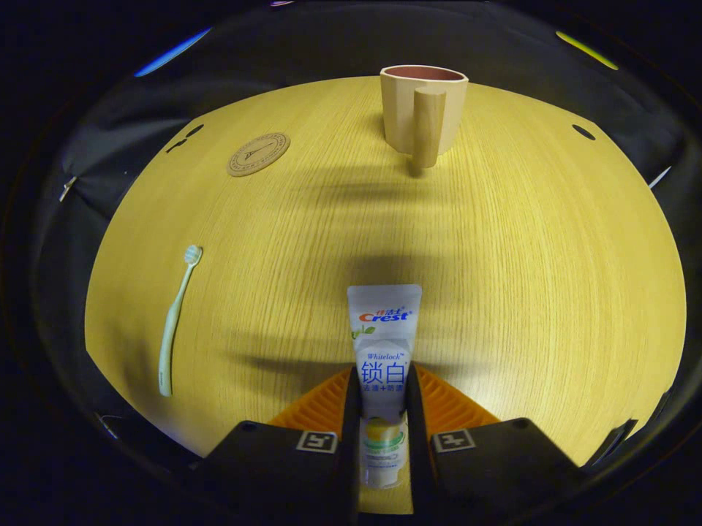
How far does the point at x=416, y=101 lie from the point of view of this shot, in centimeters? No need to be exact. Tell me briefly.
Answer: Seen from the camera, the point at x=416, y=101 lies at a depth of 12 cm.
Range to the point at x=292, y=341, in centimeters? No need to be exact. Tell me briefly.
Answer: Seen from the camera, the point at x=292, y=341 lies at a depth of 16 cm.
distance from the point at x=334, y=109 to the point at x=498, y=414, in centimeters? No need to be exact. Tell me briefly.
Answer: The 3D distance between the point at x=334, y=109 and the point at x=498, y=414 comes to 44 cm.
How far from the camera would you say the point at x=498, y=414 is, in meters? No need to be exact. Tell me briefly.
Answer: The camera sees the point at x=498, y=414 at a depth of 0.11 m.
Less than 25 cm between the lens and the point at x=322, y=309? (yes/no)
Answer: yes
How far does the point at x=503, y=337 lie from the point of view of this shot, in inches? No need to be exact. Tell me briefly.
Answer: Measured from the camera, the point at x=503, y=337 is 5 in away.
